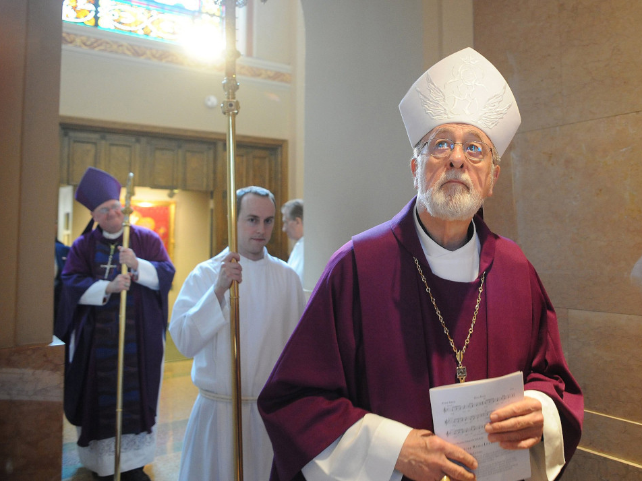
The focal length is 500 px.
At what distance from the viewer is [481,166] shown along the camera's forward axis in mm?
1662

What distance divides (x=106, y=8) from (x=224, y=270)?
619 centimetres

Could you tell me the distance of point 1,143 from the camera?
1.47 meters

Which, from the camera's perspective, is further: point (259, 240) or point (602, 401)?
point (259, 240)

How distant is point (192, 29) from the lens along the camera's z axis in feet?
23.9

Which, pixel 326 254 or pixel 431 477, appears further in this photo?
pixel 326 254

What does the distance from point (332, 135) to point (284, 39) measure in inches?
210

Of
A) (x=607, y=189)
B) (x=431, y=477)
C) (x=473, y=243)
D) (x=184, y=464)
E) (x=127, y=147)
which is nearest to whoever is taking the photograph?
(x=431, y=477)

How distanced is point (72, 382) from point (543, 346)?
3.24m

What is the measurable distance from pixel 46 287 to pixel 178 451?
3038mm

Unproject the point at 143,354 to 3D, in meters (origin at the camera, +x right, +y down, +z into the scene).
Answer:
(-1.33, 0.85, 3.75)

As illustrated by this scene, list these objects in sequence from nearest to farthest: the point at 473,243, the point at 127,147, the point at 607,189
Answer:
the point at 473,243
the point at 607,189
the point at 127,147

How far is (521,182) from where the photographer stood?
2420mm

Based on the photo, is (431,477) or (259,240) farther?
(259,240)

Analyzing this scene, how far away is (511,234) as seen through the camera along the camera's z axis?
2469 millimetres

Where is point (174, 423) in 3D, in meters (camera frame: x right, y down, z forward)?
(-1.38, 1.73, 4.75)

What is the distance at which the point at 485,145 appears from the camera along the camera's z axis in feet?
5.53

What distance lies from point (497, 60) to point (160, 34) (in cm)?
595

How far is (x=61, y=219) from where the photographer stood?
287 inches

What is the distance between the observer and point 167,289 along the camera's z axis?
391cm

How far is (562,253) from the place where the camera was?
2251mm

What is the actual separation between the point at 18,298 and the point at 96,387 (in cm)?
242

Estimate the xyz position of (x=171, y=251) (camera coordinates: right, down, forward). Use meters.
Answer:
(-2.34, 0.17, 7.86)
